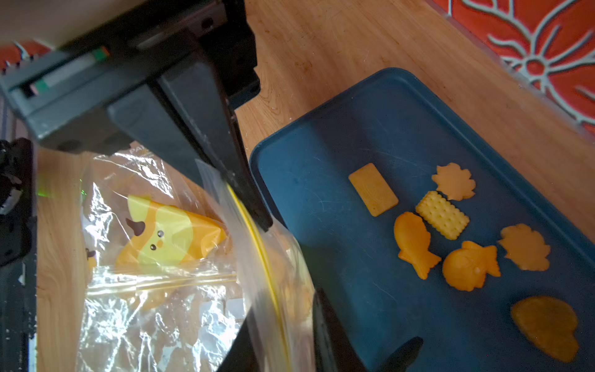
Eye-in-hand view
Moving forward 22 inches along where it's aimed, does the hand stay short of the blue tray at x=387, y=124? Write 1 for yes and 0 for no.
0
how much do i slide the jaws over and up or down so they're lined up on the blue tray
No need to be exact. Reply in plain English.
5 inches to the right and 1 inch up to line up with the blue tray.
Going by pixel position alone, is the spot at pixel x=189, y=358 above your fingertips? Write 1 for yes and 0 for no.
0.
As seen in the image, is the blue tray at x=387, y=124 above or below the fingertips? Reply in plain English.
The blue tray at x=387, y=124 appears above the fingertips in the image.
